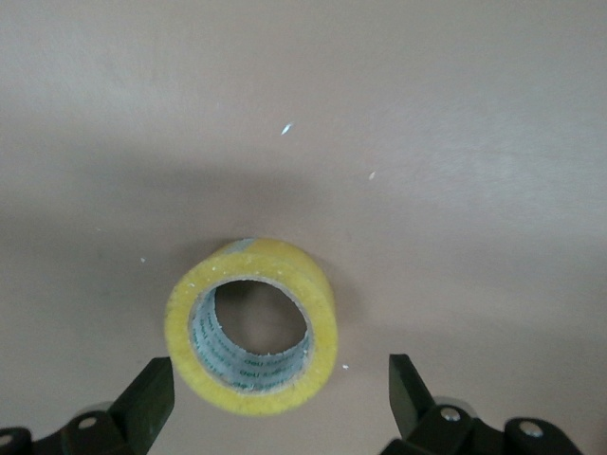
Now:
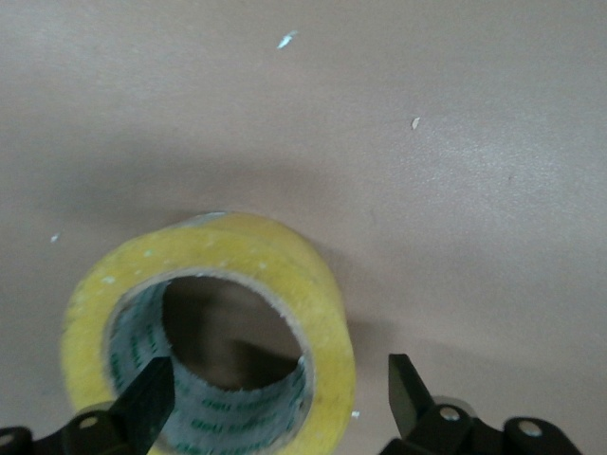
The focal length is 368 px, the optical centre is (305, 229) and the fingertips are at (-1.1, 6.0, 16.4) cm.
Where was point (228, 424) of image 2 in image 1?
[262, 372]
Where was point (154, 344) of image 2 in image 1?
[211, 325]
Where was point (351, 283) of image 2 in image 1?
[336, 279]
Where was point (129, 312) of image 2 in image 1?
[200, 304]
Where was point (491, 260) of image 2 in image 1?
[427, 261]
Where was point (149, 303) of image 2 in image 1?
[209, 298]
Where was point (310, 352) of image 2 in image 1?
[311, 322]
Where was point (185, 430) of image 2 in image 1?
[237, 376]
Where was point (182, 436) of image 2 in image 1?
[235, 378]
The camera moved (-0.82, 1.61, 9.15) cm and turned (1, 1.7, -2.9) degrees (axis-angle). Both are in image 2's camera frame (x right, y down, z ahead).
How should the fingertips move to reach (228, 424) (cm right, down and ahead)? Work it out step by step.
Match in image 1: (262, 372)
Lens distortion: small
Without the rotation = (262, 372) rotated by (-1, -1.7, 2.9) degrees = (243, 377)
Parallax in y = 377 - 424 = -47 px
Pixels from centre = 377 - 229 = 148 px
Depth = (focal length × move down - pixels from centre × move ahead) / parallax = (368 × 1.61 - 148 × 9.15) / (-47) = (592.48 - 1354.2) / (-47) = -761.72 / (-47) = 16.2 cm
Right of the camera = (x - centre x) × depth / focal length = (228 - 305) × 16.2 / 368 = -3.4 cm
Down from the camera = (y - centre y) × depth / focal length = (424 - 229) × 16.2 / 368 = 8.6 cm
Offset = (right, down, depth) - fingertips = (-3.4, 8.6, 16.2) - (-1.1, 6.0, 16.4) = (-2.3, 2.6, -0.2) cm
Would the fingertips close on that exact spot? no
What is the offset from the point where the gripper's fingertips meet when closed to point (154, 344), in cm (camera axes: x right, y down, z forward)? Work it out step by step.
Match in image 1: (211, 325)
Lens distortion: small
Without the rotation = (211, 325) rotated by (-1, -1.7, 2.9) degrees = (194, 327)
Parallax in x = 194 - 154 = 40 px
Pixels from centre = 194 - 305 = -111 px
Depth = (focal length × move right - pixels from centre × move ahead) / parallax = (368 × (-0.82) - (-111) × 9.15) / 40 = (-301.76 - (-1015.65)) / 40 = 713.89 / 40 = 17.8 cm
Right of the camera = (x - centre x) × depth / focal length = (154 - 305) × 17.8 / 368 = -7.3 cm
Down from the camera = (y - centre y) × depth / focal length = (344 - 229) × 17.8 / 368 = 5.6 cm
Offset = (right, down, depth) - fingertips = (-7.3, 5.6, 17.8) - (-1.1, 6.0, 16.4) = (-6.2, -0.4, 1.4) cm
Would the fingertips close on that exact spot? no
